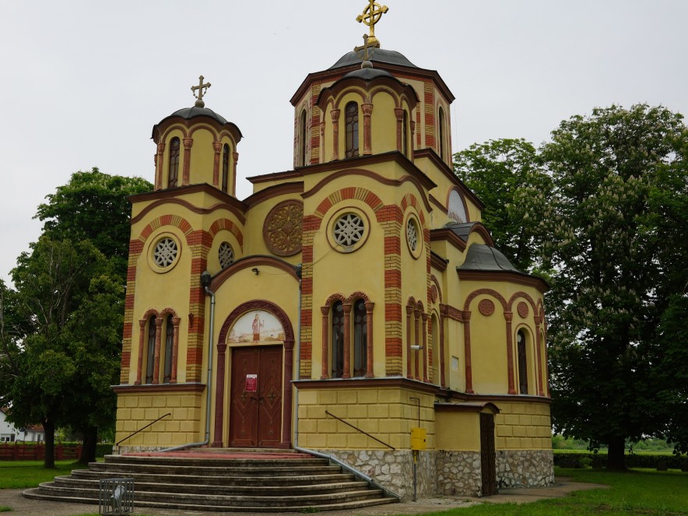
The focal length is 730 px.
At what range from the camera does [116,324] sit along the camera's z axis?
2612cm

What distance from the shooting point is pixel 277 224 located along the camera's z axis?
21.3 meters

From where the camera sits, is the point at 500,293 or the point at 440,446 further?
the point at 500,293

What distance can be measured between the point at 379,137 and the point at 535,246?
1278cm

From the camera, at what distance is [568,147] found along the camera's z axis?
2895 centimetres

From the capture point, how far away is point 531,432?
68.2ft

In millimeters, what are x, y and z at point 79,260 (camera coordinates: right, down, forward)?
(-10172, 88, 27572)

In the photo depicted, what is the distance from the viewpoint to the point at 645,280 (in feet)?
89.5

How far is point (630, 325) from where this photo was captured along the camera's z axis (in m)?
26.2

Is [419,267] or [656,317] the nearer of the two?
[419,267]

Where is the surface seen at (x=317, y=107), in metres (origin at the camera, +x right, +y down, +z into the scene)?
(-0.78, -4.48, 21.60)

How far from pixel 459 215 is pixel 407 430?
1027 centimetres

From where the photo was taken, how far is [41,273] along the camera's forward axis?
89.0ft

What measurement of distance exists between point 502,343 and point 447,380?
230 cm

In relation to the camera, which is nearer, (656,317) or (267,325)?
(267,325)

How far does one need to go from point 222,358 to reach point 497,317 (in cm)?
809

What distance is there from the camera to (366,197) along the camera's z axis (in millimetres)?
17773

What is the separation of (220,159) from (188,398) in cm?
711

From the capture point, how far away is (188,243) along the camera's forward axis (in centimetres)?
2012

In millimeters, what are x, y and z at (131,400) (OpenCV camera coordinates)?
(-5724, 3844, 19351)

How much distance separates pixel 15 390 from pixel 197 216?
10.4 meters

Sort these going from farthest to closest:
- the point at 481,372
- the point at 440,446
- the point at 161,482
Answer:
the point at 481,372 → the point at 440,446 → the point at 161,482

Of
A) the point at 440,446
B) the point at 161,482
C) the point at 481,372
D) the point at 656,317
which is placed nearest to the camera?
the point at 161,482
